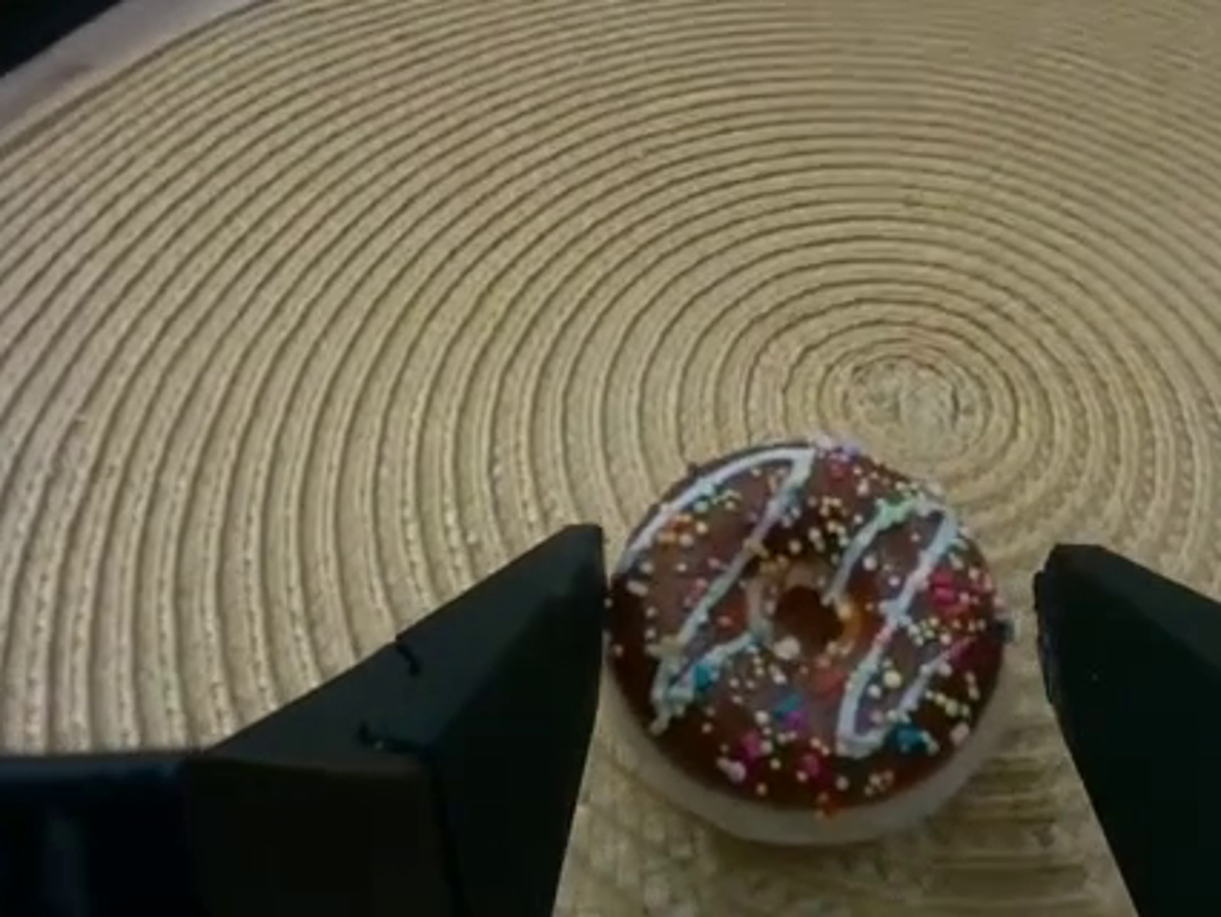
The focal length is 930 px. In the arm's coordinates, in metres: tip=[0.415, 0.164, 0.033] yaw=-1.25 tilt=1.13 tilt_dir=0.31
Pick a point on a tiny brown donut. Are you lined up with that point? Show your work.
Tiny brown donut: at (806, 617)
Spot straight below the gripper: (833, 572)
Offset right in the image: about -0.003 m
Offset up in the image: about -0.004 m
Image right, in the arm's axes = (cos(yaw), sin(yaw)) = (cos(-1.25), sin(-1.25)) = (0.315, -0.949)
Image up, in the arm's axes = (-sin(yaw), cos(yaw)) = (0.949, 0.315)
Move = offset right * image right + offset up * image up = -0.003 * (0.315, -0.949) + (-0.004) * (0.949, 0.315) = (-0.005, 0.002) m
New position = tip + move = (0.415, 0.164) + (-0.005, 0.002) = (0.410, 0.166) m
Length of the move = sqrt((-0.005)^2 + 0.002^2) = 0.005 m
Lined up (within 0.02 m)? 0.005 < 0.02, so yes
